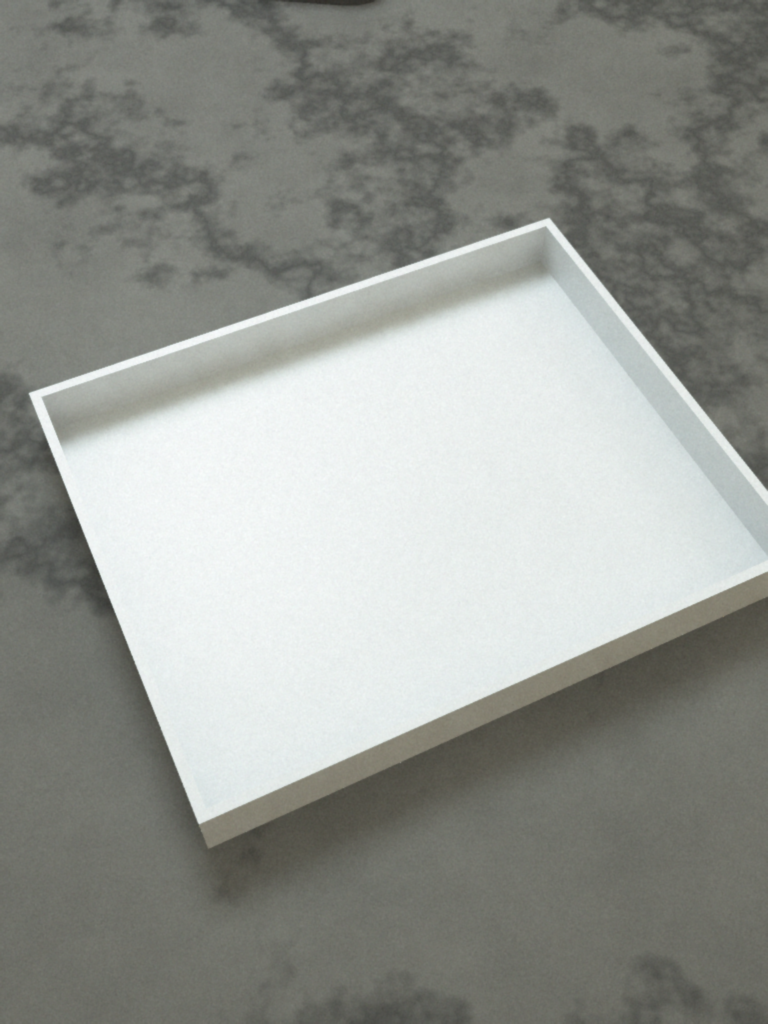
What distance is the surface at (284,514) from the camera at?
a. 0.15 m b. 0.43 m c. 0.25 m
b
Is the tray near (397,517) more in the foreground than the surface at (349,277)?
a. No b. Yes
b
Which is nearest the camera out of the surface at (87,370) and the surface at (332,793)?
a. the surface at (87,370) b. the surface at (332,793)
b
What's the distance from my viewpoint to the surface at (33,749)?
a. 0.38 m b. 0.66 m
a
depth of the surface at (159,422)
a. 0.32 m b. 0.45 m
b
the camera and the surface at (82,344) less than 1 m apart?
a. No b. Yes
b
